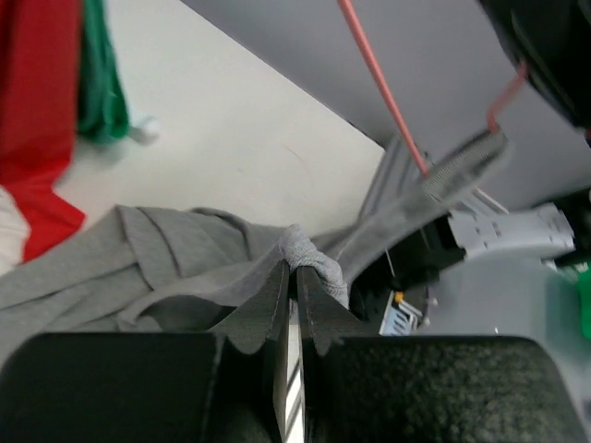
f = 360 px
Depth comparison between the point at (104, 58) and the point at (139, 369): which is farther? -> the point at (104, 58)
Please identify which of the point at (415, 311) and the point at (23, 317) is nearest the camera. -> the point at (23, 317)
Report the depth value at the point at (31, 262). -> 0.330 m
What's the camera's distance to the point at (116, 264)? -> 0.358 m
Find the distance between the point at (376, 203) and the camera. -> 0.585 m
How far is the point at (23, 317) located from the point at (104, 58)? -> 0.234 m
